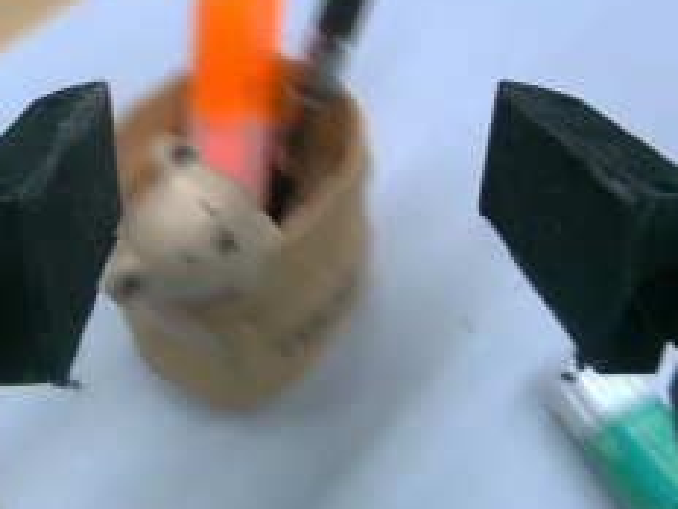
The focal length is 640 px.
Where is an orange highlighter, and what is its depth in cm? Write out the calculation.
Position in the image: (235, 4)
Edges: (191, 83), (276, 87)
Size in pixels = √((276 − 191)² + (87 − 83)²) = 85 px
Physical size ≈ 2.3 cm
Depth = focal length × physical size ÷ size in pixels = 640 × 2.3 ÷ 85 = 17.3 cm
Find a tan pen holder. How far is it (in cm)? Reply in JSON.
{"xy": [232, 343], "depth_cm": 16.2}
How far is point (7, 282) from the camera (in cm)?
7.6
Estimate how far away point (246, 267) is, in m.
0.13
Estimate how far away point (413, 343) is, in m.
0.21
